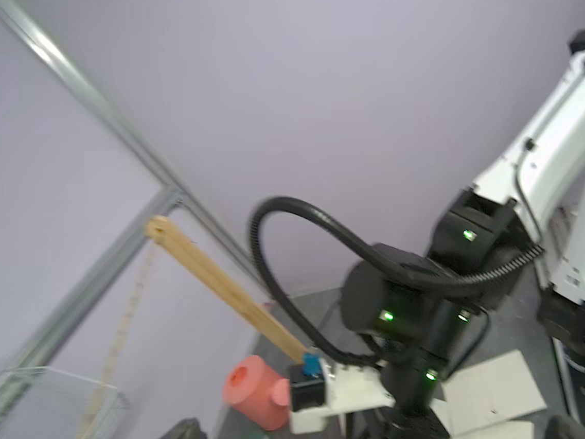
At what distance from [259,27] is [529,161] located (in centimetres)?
50.8

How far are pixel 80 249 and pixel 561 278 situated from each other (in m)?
0.797

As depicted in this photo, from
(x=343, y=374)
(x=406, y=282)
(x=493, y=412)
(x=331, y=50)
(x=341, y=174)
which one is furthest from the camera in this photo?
(x=341, y=174)

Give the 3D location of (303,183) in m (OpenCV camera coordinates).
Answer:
(0.033, -0.073, 0.780)

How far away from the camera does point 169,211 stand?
2.913 ft

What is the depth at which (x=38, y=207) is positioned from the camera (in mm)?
707

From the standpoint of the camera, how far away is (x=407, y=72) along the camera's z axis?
57.7 cm

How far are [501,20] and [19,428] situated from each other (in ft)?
3.051

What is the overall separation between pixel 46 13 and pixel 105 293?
1.566ft

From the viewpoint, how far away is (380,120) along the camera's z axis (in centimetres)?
64.0

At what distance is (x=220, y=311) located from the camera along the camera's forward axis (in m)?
0.926

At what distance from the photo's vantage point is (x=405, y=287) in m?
0.248

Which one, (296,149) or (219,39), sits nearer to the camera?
(219,39)

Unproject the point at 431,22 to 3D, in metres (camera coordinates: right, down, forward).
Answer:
(0.219, -0.288, 0.524)

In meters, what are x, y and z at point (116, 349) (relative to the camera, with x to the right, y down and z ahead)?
(-0.318, 0.231, 0.730)

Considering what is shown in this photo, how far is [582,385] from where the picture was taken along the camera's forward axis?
1.324 ft

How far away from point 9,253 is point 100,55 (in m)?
0.362

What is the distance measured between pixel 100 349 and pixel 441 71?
76.5 centimetres

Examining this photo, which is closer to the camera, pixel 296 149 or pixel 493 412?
pixel 493 412

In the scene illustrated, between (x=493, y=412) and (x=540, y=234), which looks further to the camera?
(x=493, y=412)

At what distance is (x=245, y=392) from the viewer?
0.664 m

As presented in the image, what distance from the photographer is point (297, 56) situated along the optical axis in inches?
24.74

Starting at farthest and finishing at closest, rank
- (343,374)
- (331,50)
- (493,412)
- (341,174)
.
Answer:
(341,174), (331,50), (493,412), (343,374)
